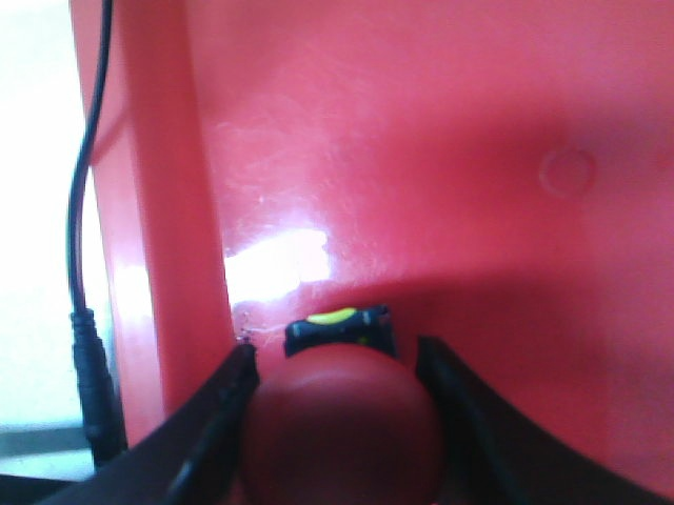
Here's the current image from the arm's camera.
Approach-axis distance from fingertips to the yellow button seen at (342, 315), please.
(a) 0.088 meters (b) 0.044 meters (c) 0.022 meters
c
